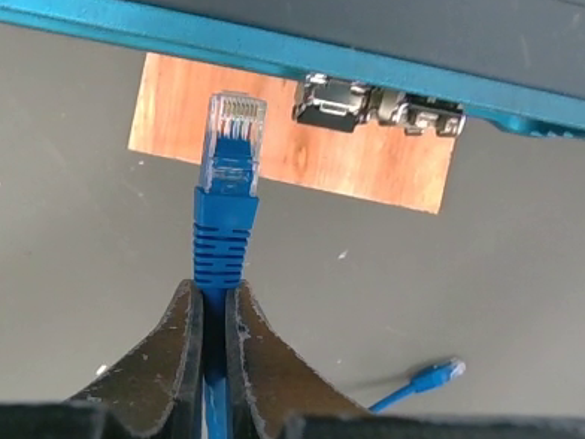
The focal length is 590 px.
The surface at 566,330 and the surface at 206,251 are 16.8 in apart.
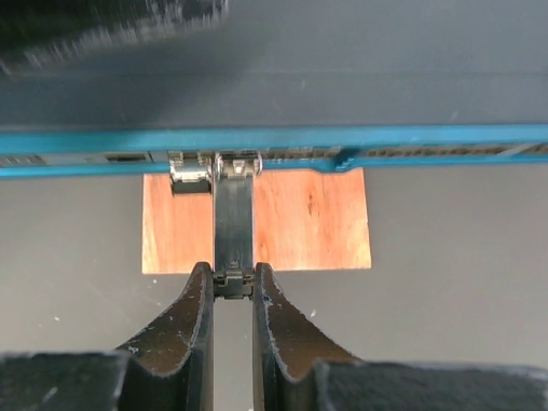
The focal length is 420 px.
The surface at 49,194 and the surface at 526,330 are 19.8 in apart.
